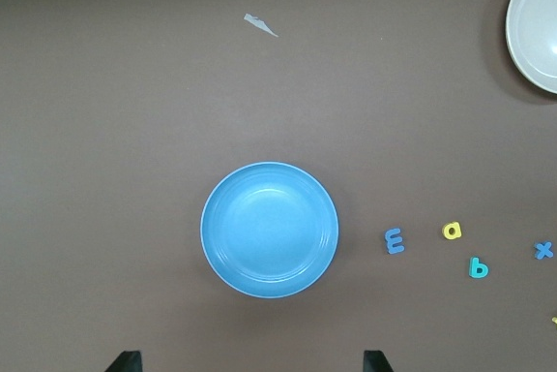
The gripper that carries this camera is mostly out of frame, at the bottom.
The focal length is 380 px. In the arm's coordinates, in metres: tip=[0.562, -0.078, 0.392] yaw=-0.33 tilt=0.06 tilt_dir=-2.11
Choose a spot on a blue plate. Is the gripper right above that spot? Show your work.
Blue plate: at (269, 217)
Where the gripper would land: (273, 221)
Offset right in the picture ~ -0.007 m
Offset up in the picture ~ 0.006 m
Picture right, in the arm's axes = (cos(yaw), sin(yaw)) = (cos(-0.33), sin(-0.33)) = (0.946, -0.324)
Picture up, in the arm's axes = (-sin(yaw), cos(yaw)) = (0.324, 0.946)
Move = offset right * picture right + offset up * picture up = -0.007 * (0.946, -0.324) + 0.006 * (0.324, 0.946) = (-0.005, 0.008) m
New position = tip + move = (0.562, -0.078) + (-0.005, 0.008) = (0.557, -0.070) m
Distance to move = sqrt((-0.005)**2 + 0.008**2) = 0.009 m
Lined up (within 0.02 m)? 0.009 < 0.02, so yes
